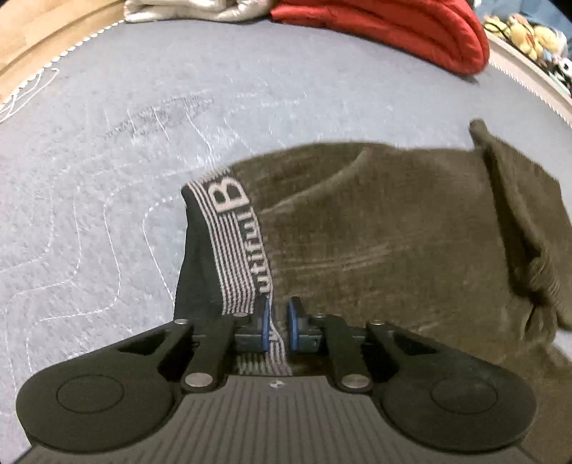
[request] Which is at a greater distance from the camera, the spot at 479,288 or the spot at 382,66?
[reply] The spot at 382,66.
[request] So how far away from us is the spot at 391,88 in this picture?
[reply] 36.1 centimetres.
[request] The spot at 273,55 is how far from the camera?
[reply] 39.3 centimetres.
